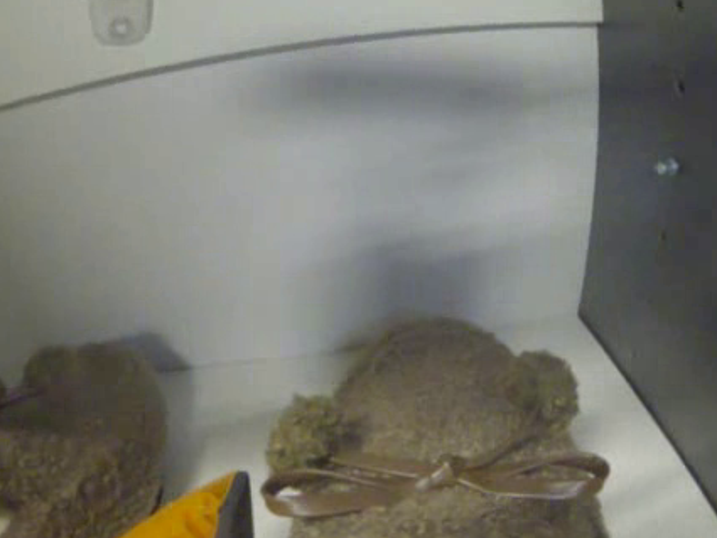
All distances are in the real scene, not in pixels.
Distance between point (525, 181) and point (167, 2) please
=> about 16.4 cm
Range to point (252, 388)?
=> about 24.6 cm
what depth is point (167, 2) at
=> about 16.8 cm
